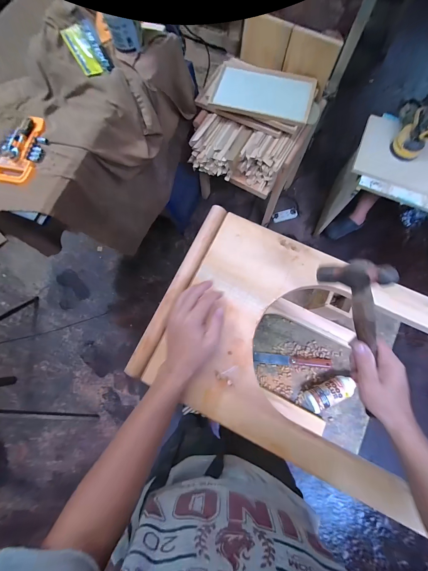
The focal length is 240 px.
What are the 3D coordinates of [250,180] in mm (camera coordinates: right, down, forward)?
(172, -489, 1142)

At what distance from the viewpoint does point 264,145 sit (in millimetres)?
1060

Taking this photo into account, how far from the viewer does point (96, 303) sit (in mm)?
1546

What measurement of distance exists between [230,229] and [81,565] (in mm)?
502

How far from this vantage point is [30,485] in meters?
1.368

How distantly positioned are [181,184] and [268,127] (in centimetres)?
62.8

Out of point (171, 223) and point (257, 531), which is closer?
point (257, 531)

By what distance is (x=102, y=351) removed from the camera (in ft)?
4.768

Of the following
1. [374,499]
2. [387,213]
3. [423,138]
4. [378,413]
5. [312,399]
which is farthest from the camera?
[387,213]

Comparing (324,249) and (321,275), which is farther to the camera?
(324,249)

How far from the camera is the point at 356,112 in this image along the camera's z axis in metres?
1.864

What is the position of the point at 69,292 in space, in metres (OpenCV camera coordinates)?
(-0.941, 0.044, 1.595)

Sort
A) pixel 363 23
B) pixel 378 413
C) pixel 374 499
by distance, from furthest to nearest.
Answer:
pixel 363 23 > pixel 374 499 > pixel 378 413

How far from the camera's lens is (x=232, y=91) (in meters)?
1.051

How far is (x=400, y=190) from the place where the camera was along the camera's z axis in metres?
1.055

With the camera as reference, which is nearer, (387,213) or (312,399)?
(312,399)

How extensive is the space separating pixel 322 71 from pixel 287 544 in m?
1.477

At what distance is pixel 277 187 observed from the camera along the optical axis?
1.252m

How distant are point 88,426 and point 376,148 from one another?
207.0 centimetres

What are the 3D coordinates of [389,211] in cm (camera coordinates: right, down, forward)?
(114.0, -48.2, 158.8)

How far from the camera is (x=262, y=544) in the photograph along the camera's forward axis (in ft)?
0.872

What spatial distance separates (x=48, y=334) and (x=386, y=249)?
2269 millimetres

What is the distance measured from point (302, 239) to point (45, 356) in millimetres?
1745
